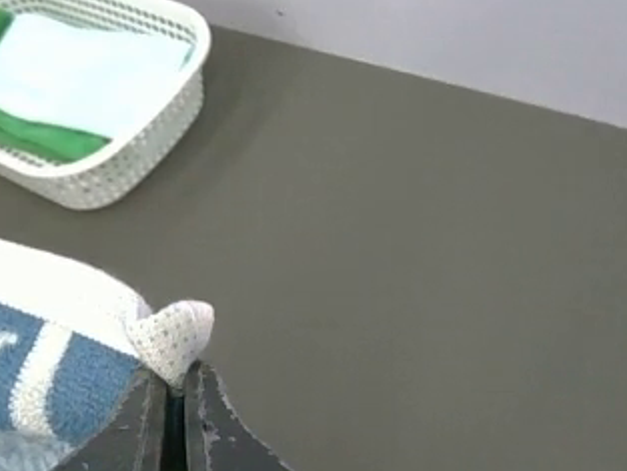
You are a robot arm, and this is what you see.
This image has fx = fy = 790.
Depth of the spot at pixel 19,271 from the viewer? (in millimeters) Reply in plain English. As far as I can tell, the spot at pixel 19,271 is 163 millimetres from the camera.
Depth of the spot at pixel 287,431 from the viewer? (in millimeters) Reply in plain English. As far as I can tell, the spot at pixel 287,431 is 591 millimetres from the camera.
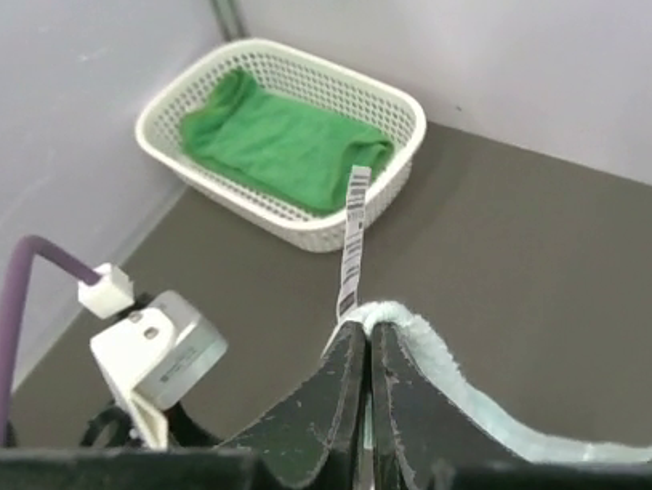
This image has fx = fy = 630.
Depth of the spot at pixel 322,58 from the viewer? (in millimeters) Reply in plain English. As far as I can tell, the spot at pixel 322,58 is 882 millimetres from the camera.
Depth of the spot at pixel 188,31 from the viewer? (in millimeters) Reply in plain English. As far as I can tell, the spot at pixel 188,31 is 867 millimetres from the camera.
